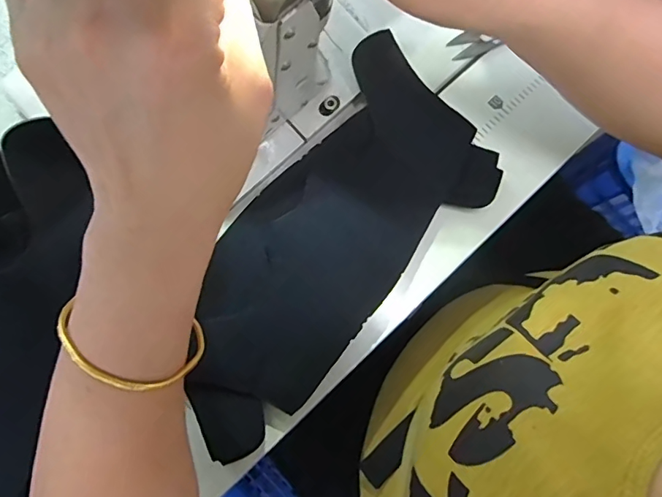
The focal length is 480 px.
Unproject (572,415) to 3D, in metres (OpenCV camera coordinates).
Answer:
(0.104, 0.072, 0.207)

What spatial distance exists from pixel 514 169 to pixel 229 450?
0.309 m

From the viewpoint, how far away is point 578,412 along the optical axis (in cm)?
20.7

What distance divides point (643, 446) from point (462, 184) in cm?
22.5

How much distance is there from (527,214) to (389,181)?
0.171m

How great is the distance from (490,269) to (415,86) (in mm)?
203

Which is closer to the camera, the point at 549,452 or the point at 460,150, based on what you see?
the point at 549,452

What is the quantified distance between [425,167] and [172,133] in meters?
0.252

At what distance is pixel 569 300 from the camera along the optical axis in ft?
0.810

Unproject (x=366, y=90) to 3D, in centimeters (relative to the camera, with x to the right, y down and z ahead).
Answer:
(2.7, -12.1, 37.0)

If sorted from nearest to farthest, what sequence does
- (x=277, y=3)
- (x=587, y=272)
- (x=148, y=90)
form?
(x=148, y=90) < (x=277, y=3) < (x=587, y=272)

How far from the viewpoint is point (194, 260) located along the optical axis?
0.196 m

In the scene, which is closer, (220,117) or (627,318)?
(220,117)

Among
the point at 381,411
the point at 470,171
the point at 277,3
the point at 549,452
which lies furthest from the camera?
the point at 381,411

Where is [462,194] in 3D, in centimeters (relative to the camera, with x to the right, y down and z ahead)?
(10.2, -4.2, 37.2)

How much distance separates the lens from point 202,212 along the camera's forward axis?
0.188 metres

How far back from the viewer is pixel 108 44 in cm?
13.9

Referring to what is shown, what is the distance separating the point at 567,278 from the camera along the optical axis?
259 millimetres

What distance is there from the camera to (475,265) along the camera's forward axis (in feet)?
1.574

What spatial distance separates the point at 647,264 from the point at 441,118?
191 millimetres

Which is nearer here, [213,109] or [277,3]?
[213,109]

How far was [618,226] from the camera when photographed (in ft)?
2.101

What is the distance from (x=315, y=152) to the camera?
14.26 inches
